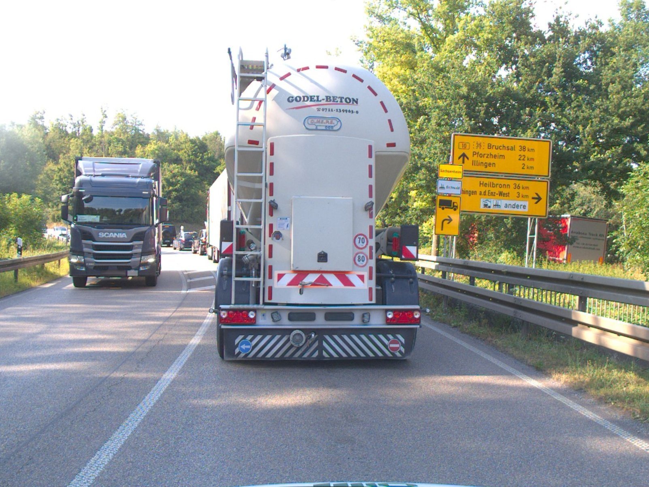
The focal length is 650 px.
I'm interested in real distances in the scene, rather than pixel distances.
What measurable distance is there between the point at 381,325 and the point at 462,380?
1.13 meters

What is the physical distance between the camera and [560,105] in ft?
84.4

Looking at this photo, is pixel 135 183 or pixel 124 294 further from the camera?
pixel 135 183

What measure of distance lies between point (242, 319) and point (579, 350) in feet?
14.6

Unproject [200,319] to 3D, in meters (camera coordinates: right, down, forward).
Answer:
(-2.31, 1.35, 12.19)

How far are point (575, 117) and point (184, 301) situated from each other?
1642 centimetres

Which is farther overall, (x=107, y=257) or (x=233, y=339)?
(x=107, y=257)

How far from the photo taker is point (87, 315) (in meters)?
12.7

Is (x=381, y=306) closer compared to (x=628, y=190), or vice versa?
(x=381, y=306)

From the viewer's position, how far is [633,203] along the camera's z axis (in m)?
15.9

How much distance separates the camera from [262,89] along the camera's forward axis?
8.15 meters

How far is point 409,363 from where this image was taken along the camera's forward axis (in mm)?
8281

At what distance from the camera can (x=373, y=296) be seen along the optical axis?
25.7 feet

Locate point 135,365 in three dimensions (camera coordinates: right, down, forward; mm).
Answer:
(-2248, 1377, 7806)

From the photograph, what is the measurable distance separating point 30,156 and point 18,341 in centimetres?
4292

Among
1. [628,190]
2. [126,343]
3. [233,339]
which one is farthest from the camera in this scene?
[628,190]

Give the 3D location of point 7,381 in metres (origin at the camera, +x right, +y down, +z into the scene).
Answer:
(-3.33, 1.38, 6.94)

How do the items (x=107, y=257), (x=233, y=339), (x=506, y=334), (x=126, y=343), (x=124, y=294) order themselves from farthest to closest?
1. (x=107, y=257)
2. (x=124, y=294)
3. (x=506, y=334)
4. (x=126, y=343)
5. (x=233, y=339)

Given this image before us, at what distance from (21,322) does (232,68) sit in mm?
6479

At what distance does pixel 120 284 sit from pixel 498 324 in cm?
1380

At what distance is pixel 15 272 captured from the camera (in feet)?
63.7

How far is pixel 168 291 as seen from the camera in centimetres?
1836

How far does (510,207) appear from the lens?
17.7 meters
